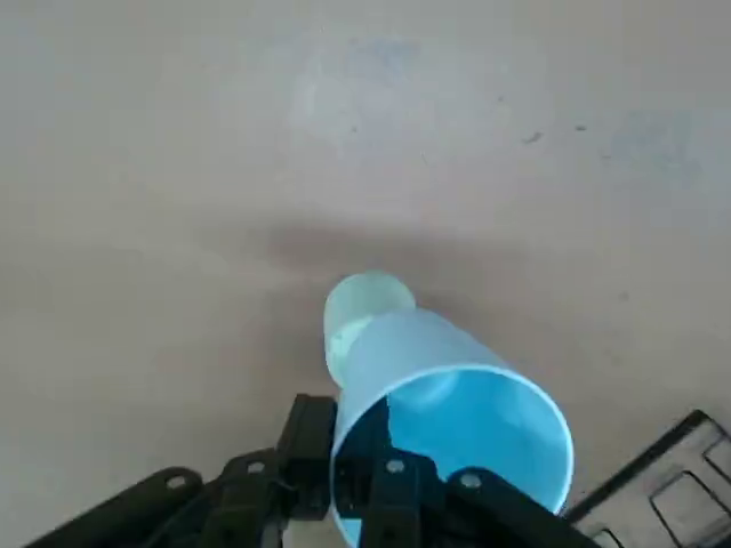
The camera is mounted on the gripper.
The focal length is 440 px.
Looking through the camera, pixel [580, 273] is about 34.4cm away.
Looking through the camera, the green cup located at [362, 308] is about 28.6cm away.
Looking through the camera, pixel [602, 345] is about 36.0cm away.
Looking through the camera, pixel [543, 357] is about 36.2cm away.
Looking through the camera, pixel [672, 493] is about 39.0cm away.
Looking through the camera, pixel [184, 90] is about 31.0cm away.
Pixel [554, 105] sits 31.4cm from the camera.
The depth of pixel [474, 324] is 35.4cm.
